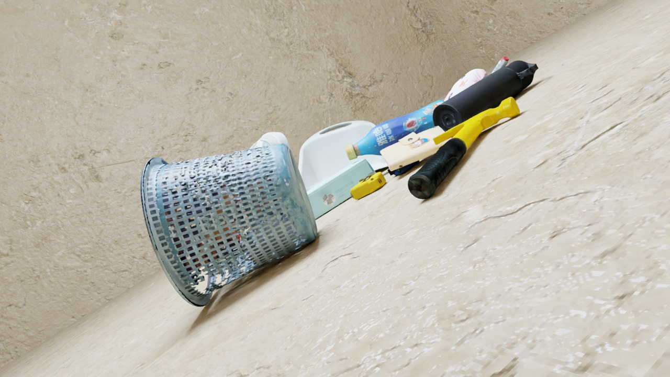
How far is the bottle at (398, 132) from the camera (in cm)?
96.0
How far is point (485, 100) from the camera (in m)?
0.869
